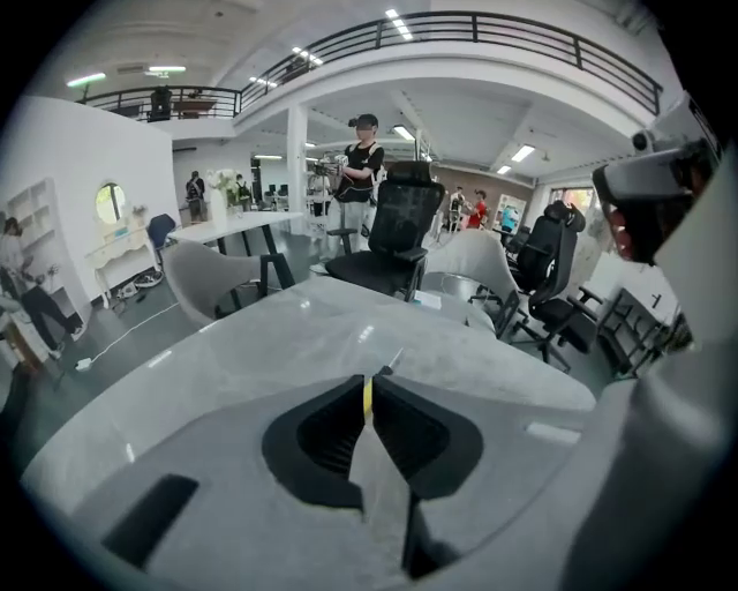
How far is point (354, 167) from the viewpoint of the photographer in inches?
56.11

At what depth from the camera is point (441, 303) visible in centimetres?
85.2

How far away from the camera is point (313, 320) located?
0.276 meters

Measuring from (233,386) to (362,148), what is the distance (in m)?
1.848

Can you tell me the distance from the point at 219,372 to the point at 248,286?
1742 millimetres

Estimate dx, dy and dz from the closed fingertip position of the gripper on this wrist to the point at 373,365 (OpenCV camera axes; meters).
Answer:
(-0.004, 0.044, 0.106)

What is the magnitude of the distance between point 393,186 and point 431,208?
0.349 meters

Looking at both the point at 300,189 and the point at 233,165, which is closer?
the point at 300,189

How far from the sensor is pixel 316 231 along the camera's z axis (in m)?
3.204

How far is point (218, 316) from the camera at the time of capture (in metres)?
1.142

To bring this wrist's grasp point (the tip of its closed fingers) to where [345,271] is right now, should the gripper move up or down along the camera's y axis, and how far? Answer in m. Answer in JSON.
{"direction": "up", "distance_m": 0.167}

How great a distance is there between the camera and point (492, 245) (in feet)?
2.639

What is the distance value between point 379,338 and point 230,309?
4.996ft

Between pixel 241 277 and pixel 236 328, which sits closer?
pixel 236 328

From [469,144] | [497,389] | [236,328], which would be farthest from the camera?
[469,144]

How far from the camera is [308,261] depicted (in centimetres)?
227.5

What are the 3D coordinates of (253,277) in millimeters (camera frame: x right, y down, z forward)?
(-551, -61, 731)

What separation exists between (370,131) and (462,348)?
1803 millimetres

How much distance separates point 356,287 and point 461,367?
0.810ft

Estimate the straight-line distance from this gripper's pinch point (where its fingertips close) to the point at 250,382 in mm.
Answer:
174

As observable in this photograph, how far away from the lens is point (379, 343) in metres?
0.248

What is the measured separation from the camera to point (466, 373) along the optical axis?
209 millimetres

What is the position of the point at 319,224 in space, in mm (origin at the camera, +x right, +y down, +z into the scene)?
(-970, -1279, 3187)

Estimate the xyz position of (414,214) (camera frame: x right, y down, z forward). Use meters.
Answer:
(0.299, -0.515, 1.100)

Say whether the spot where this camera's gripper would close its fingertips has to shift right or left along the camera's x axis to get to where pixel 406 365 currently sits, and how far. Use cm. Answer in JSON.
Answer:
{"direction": "right", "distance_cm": 4.0}

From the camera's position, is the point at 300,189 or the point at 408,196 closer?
the point at 408,196

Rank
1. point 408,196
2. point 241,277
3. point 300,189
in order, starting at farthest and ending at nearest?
1. point 300,189
2. point 408,196
3. point 241,277
